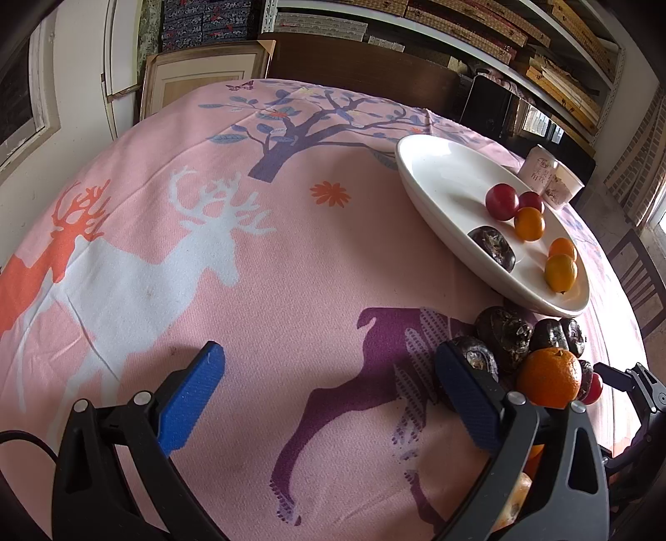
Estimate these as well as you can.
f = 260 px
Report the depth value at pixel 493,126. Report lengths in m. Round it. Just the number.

0.84

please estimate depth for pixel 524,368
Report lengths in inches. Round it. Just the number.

5

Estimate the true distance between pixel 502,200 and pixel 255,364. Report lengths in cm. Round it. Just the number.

25

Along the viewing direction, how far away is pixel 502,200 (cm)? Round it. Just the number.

21

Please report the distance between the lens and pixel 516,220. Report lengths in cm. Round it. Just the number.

21

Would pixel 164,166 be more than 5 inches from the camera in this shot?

yes

